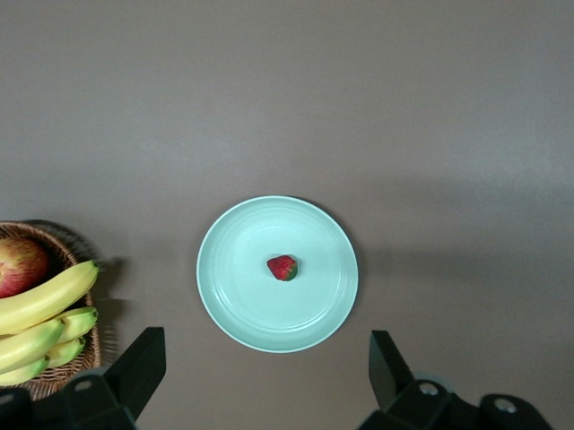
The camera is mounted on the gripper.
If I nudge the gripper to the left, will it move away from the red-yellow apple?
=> nope
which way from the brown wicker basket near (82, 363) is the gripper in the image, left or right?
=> right
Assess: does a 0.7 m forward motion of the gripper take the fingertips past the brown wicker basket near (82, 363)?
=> yep
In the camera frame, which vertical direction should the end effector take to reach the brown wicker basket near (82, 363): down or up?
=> down
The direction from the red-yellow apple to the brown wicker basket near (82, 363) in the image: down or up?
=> down
